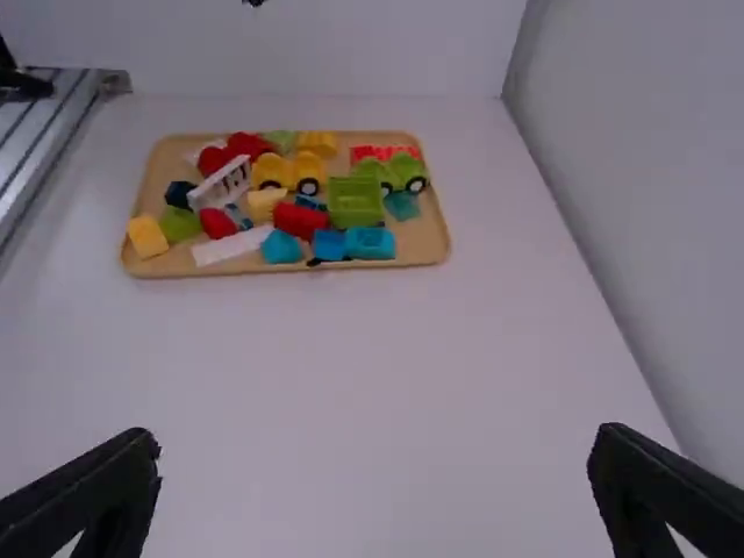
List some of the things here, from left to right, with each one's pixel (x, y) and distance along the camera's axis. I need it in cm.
- yellow toy block: [148, 241], 50.2 cm
- blue toy block: [176, 195], 53.3 cm
- green toy block: [178, 224], 51.9 cm
- red toy block: [213, 158], 59.2 cm
- red toy block: [216, 224], 52.1 cm
- blue toy block: [242, 222], 53.8 cm
- yellow toy block: [260, 204], 54.2 cm
- blue toy block: [280, 247], 50.5 cm
- green toy block: [284, 141], 64.6 cm
- blue toy block: [300, 200], 55.1 cm
- red toy block: [302, 222], 52.5 cm
- yellow toy car: [305, 174], 58.9 cm
- yellow toy block: [322, 143], 64.7 cm
- blue toy block: [328, 245], 50.6 cm
- green toy block: [355, 200], 55.8 cm
- blue toy block: [371, 243], 52.2 cm
- red toy block: [381, 152], 64.1 cm
- green toy block: [388, 181], 59.0 cm
- blue toy block: [403, 206], 58.7 cm
- wooden tray: [424, 240], 56.1 cm

